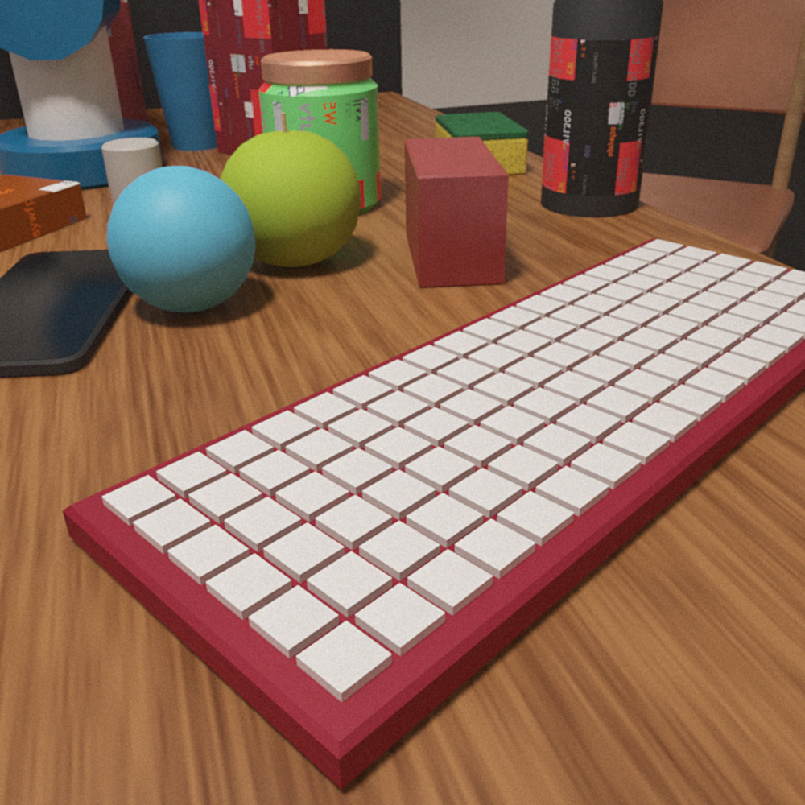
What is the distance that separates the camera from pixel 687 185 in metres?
1.573

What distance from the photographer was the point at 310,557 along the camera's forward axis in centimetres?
22.5

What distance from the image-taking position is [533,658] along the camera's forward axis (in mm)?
214

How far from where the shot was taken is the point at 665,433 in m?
0.280

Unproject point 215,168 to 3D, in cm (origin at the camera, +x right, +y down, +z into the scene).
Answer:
(-16.3, -20.3, 71.0)

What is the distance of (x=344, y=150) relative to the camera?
21.40 inches

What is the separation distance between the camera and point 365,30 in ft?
3.375

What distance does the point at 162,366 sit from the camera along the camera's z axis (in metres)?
0.370

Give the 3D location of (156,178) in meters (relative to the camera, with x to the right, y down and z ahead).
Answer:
(-0.117, -0.107, 0.388)

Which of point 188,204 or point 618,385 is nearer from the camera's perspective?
point 618,385

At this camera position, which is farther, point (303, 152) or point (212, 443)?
point (303, 152)

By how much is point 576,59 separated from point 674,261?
0.171 meters

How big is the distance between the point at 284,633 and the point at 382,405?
11.6cm

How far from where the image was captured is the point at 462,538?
0.775ft

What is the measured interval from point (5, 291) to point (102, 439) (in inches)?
6.72

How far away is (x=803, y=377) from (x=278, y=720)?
0.254 meters

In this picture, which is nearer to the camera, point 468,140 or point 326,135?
point 468,140
